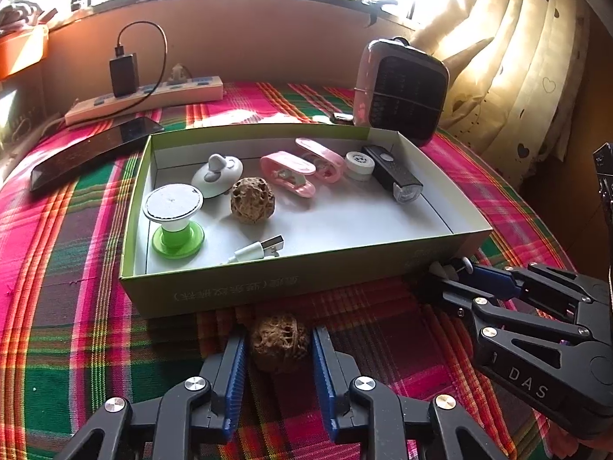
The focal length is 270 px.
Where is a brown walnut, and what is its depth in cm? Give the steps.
Location: (278, 347)
Opposite edges: (250, 347), (309, 339)
Span in pixels = √((309 − 250)² + (347 − 339)²) = 60 px
Actual span ≈ 2.5 cm
Distance from the camera = focal length × actual span ÷ span in pixels = 270 × 2.5 ÷ 60 = 11.2 cm
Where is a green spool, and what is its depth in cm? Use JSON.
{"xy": [175, 224], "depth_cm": 13.8}
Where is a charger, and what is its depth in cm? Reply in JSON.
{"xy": [123, 75], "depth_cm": 27.8}
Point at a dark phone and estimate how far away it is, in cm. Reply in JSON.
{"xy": [94, 150], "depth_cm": 21.6}
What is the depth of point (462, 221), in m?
0.185
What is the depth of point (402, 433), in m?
0.055
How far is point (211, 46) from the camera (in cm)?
38.6
